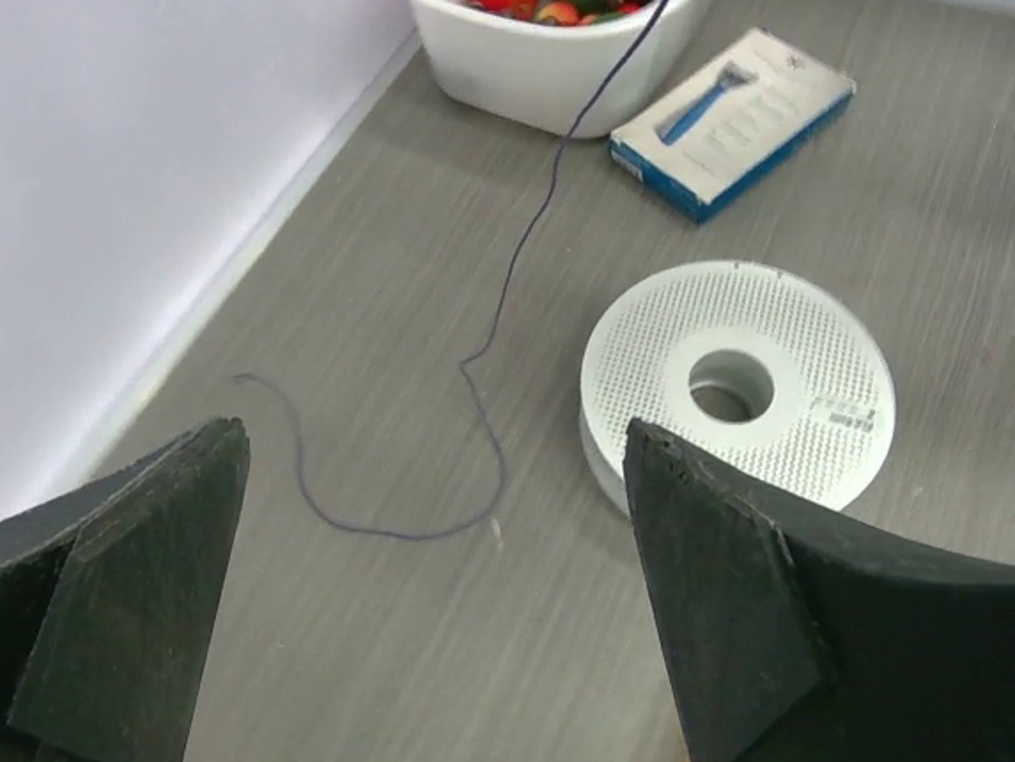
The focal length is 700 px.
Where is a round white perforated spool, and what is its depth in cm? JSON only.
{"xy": [760, 334], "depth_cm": 47.9}
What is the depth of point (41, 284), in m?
0.52
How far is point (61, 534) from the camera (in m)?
0.08
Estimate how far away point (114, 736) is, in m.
0.09
